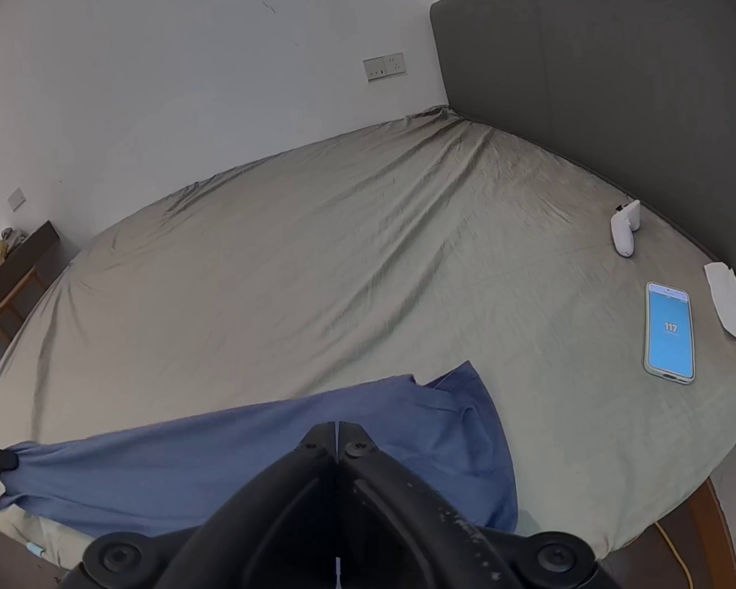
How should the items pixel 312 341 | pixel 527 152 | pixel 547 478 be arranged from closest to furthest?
pixel 547 478
pixel 312 341
pixel 527 152

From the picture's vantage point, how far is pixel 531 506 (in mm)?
208

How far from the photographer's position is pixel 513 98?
0.742m

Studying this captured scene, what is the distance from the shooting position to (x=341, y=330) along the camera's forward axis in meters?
0.413

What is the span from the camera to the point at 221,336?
1.489 ft

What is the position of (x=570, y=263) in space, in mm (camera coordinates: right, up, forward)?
(298, 44, 403)

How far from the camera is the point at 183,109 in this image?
106.3 cm

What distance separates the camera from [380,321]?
16.06 inches

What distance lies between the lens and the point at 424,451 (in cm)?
26.0

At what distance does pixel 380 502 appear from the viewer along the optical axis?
65mm

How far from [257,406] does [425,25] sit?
1.483 metres

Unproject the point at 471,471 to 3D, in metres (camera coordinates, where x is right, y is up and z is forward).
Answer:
(0.091, -0.150, 0.235)

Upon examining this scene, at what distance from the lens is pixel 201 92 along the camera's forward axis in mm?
1039

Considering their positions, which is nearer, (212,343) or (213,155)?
(212,343)

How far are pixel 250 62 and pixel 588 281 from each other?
1.383 metres

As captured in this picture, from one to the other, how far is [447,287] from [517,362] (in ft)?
0.488

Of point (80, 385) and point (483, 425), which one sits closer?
point (483, 425)

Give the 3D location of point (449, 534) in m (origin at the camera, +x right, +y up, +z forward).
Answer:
(0.018, -0.049, 0.052)

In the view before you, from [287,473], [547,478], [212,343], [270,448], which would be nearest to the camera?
[287,473]

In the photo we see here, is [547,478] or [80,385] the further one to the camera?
[80,385]

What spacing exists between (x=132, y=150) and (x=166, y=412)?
1404 millimetres

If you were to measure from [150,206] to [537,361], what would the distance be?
1682 mm

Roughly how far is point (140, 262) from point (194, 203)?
37.0 cm
